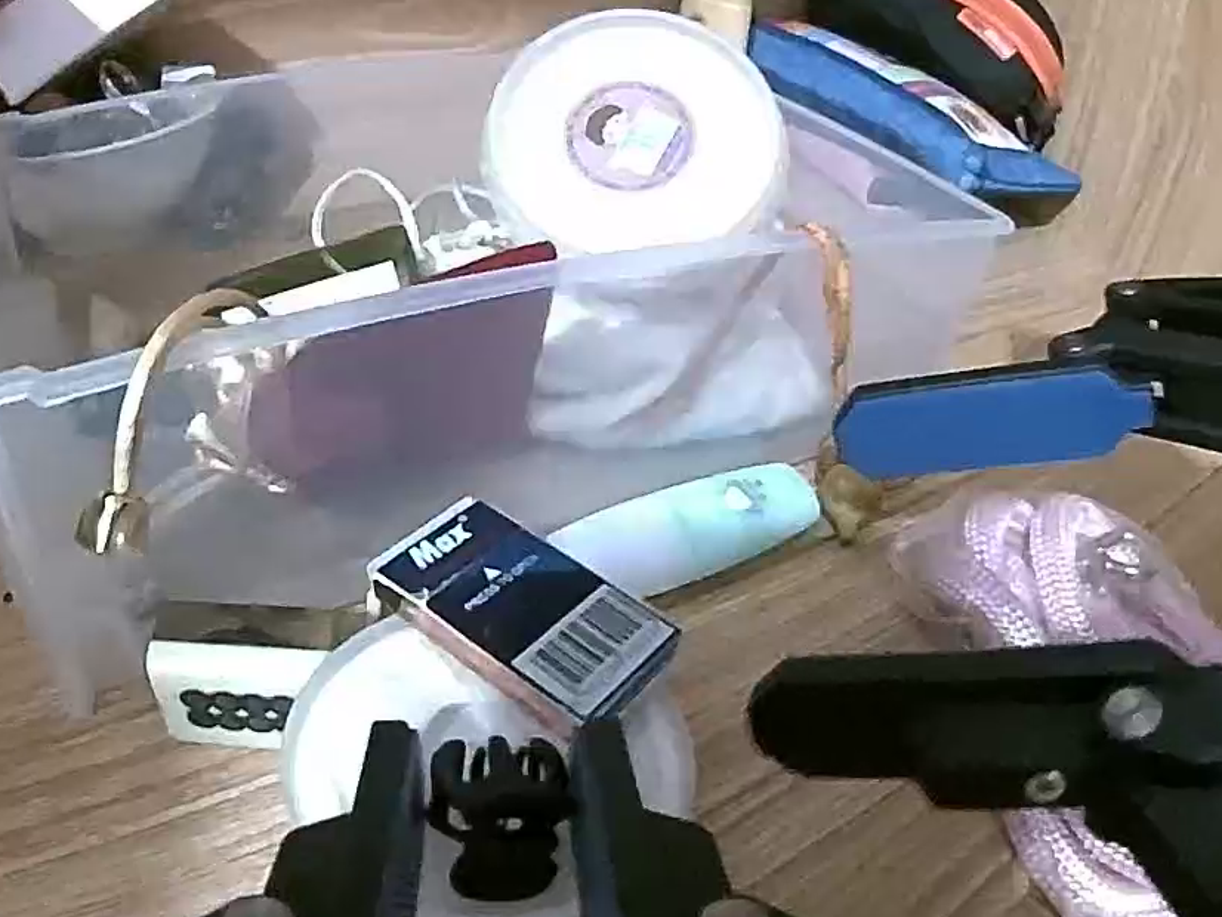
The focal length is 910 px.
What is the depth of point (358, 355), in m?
0.147
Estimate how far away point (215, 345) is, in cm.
13.4
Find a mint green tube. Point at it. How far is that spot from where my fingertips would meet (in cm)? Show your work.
Where the fingertips would meet: at (498, 757), depth: about 13.1 cm
Mint green tube: at (691, 525), depth: about 20.3 cm
Forward = object depth - fingertip depth = 20.3 - 13.1 = 7.2 cm
Right of the fingertips: about 4.4 cm
Down from the fingertips: about -3.4 cm
Distance = sqrt(forward^2 + right^2 + down^2) = sqrt(7.2^2 + 4.4^2 + (-3.4)^2) = 9.1 cm
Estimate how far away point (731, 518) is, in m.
0.207
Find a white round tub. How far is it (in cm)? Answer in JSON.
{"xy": [632, 132], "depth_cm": 18.5}
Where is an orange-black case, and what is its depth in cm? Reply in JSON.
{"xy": [944, 5], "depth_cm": 36.9}
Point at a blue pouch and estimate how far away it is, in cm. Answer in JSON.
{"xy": [916, 117], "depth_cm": 36.0}
